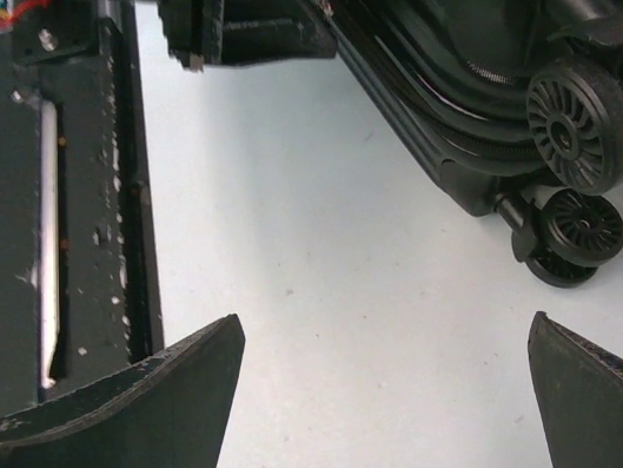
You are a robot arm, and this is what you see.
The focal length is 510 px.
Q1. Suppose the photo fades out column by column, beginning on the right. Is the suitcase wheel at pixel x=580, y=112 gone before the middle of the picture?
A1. yes

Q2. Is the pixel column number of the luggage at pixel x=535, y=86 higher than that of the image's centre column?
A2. yes

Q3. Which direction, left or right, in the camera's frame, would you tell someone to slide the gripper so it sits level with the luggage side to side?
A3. right

